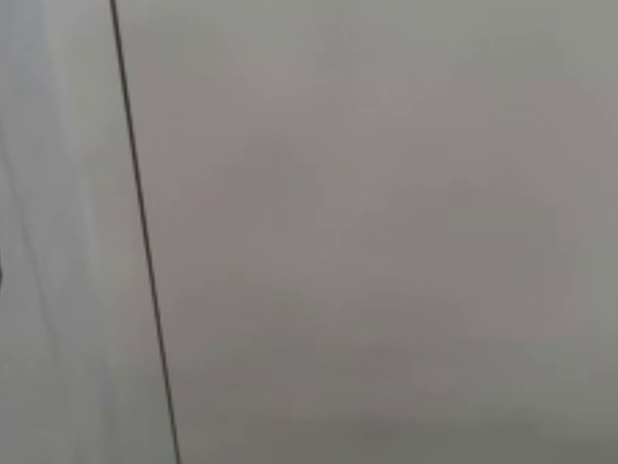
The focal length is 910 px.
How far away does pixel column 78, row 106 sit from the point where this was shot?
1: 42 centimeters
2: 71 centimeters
1: 42 centimeters
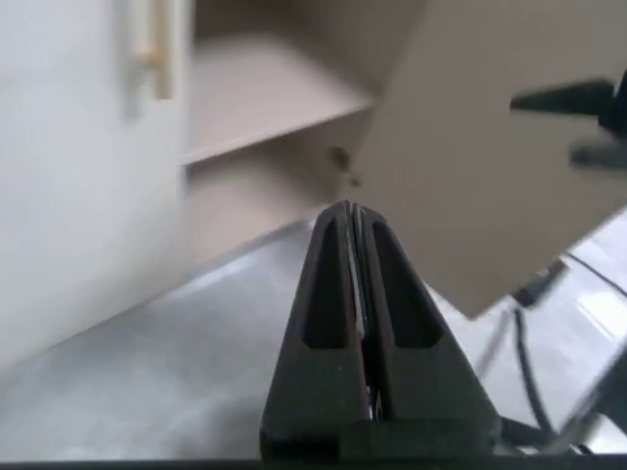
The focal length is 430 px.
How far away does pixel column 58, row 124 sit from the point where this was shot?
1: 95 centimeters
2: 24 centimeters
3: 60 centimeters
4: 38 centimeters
4: 38 centimeters
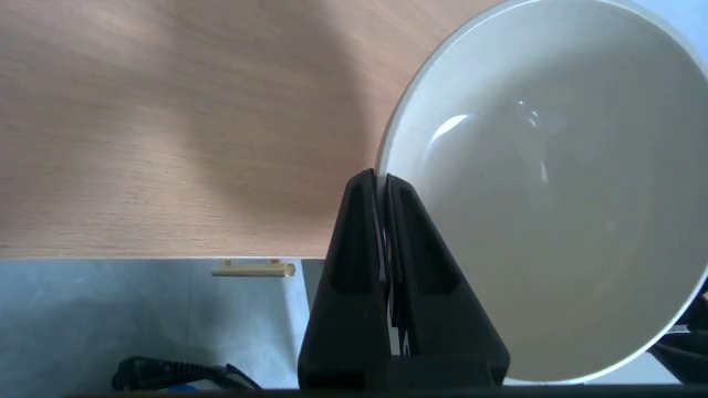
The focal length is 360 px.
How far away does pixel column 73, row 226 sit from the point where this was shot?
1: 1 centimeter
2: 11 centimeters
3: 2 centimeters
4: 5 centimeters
2: 11 centimeters
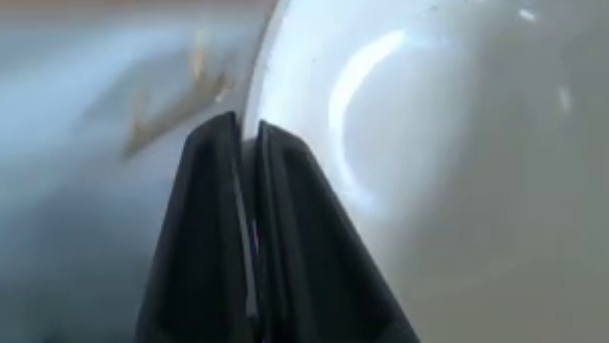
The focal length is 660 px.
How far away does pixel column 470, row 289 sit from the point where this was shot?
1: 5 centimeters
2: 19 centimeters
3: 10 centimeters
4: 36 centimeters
2: 19 centimeters
